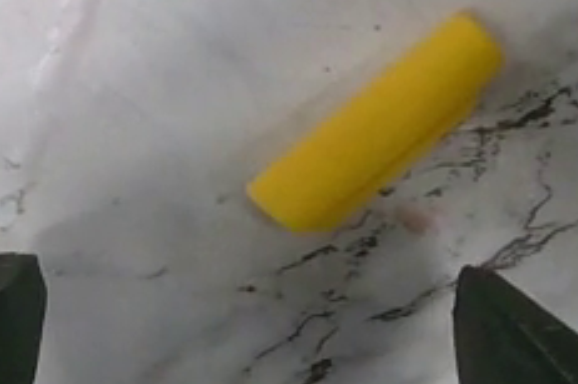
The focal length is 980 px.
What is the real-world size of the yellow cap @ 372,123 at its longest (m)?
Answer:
Taking its longest dimension, the yellow cap @ 372,123 measures about 0.044 meters.
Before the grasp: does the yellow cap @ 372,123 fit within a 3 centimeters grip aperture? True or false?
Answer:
true
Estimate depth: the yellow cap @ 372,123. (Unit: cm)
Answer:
The yellow cap @ 372,123 lies at roughly 15.1 centimeters from the camera.
